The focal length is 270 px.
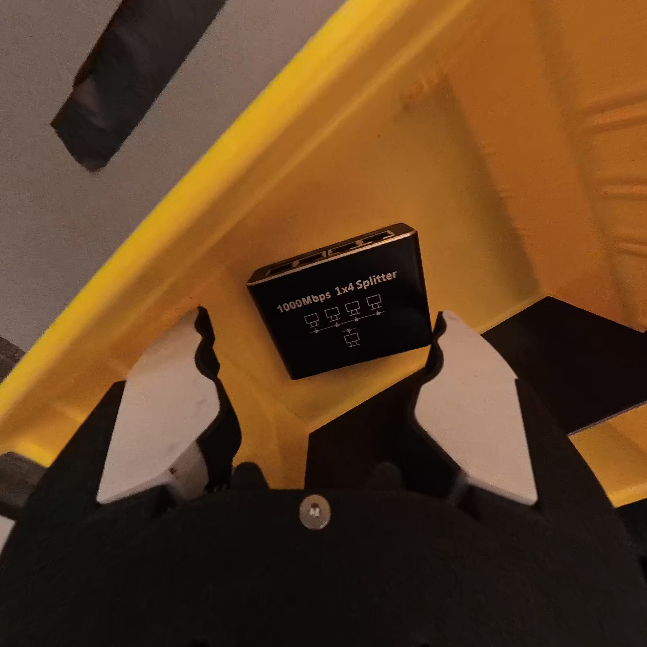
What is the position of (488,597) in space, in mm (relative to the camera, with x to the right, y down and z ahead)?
(25, 41, 41)

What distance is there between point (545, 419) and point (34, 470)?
217.3 centimetres

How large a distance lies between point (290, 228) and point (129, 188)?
8.3 centimetres

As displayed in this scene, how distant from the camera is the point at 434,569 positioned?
1.70 inches

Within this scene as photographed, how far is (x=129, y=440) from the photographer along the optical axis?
67 mm

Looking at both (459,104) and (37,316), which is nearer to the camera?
(459,104)

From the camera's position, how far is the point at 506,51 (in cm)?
9.2

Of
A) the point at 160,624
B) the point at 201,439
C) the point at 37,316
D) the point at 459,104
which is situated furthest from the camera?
the point at 37,316

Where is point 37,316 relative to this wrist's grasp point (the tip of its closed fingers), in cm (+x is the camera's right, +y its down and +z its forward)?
(-17.9, 0.5, 2.6)

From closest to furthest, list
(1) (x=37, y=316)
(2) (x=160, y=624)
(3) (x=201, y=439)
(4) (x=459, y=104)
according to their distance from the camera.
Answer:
1. (2) (x=160, y=624)
2. (3) (x=201, y=439)
3. (4) (x=459, y=104)
4. (1) (x=37, y=316)

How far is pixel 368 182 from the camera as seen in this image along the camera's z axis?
13.6cm

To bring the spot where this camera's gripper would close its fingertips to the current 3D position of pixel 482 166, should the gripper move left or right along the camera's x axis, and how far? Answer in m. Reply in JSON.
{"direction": "right", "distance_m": 0.078}

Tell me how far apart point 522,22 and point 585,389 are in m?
0.136

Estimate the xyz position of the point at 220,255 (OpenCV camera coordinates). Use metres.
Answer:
(-0.056, -0.037, 0.147)

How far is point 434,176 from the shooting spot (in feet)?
0.442

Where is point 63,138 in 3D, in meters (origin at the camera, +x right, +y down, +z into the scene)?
(-0.122, -0.087, 0.127)

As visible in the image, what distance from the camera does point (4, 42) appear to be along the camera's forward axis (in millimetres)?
112

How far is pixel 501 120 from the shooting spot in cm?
11.3

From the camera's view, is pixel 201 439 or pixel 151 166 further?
pixel 151 166

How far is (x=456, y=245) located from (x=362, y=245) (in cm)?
6.3

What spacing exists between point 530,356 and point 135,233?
177 mm

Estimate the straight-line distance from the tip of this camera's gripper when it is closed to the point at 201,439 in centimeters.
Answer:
9.1

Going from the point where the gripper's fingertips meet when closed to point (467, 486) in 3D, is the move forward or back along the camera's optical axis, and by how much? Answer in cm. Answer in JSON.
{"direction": "back", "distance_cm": 8.6}

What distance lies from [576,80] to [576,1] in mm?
19

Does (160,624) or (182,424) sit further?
(182,424)

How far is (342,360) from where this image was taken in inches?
5.68

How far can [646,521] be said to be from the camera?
0.268 metres
